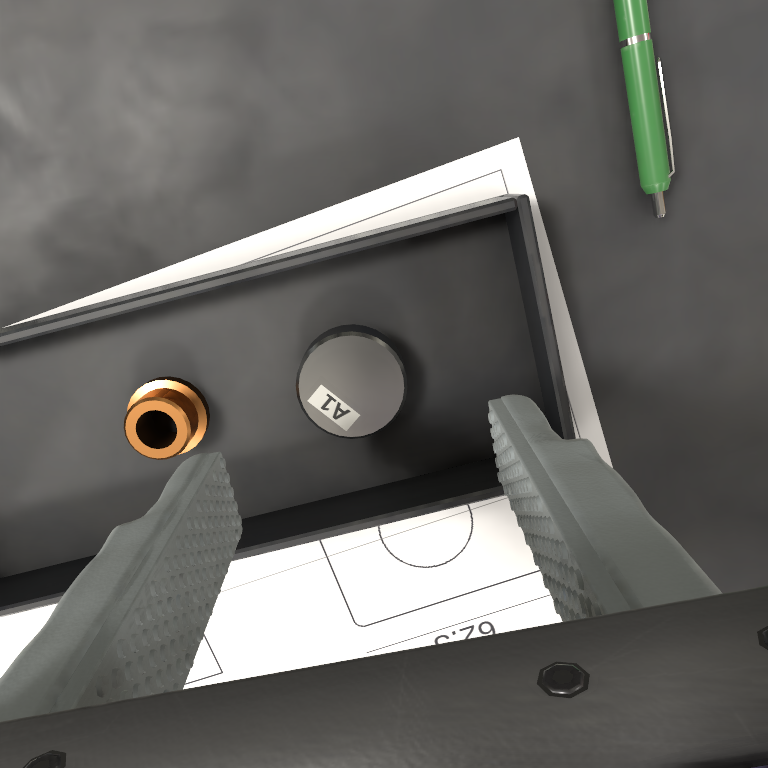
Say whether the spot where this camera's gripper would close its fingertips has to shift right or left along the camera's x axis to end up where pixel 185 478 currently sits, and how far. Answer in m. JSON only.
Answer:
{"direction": "left", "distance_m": 0.042}

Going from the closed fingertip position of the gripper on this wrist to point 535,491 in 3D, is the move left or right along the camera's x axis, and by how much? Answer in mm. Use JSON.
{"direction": "right", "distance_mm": 34}

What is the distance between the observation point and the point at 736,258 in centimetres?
25.6

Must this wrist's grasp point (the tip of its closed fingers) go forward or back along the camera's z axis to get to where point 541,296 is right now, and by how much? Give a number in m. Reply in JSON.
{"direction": "forward", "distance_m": 0.042}

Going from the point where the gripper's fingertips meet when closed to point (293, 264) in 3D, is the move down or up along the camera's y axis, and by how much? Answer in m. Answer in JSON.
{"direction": "up", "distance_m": 0.061}

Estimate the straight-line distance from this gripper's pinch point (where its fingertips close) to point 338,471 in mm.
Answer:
89

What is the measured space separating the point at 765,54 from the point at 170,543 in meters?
0.247

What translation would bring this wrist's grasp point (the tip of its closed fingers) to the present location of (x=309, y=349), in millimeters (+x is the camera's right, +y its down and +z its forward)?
(-21, -34, 59)

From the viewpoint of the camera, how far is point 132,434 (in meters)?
0.248

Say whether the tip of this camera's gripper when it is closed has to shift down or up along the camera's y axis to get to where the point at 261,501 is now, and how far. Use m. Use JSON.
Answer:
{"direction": "down", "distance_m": 0.025}

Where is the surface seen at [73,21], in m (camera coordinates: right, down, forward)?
(-0.104, -0.122, 0.231)

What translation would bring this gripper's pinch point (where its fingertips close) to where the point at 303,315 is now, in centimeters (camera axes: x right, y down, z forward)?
(-2.4, -4.7, 7.1)

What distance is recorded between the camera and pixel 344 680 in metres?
0.070

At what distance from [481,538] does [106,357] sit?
16.4cm

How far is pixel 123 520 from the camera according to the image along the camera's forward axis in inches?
10.88

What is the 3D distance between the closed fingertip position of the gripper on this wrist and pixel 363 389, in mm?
65

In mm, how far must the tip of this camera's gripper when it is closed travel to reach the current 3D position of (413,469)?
90

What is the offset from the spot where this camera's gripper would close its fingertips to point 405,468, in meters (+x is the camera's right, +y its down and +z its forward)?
(0.014, 0.011, 0.088)

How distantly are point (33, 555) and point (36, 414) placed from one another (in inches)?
2.39

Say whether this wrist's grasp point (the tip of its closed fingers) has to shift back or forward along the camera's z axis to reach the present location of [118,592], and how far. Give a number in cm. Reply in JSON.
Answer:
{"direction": "back", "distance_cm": 6.6}
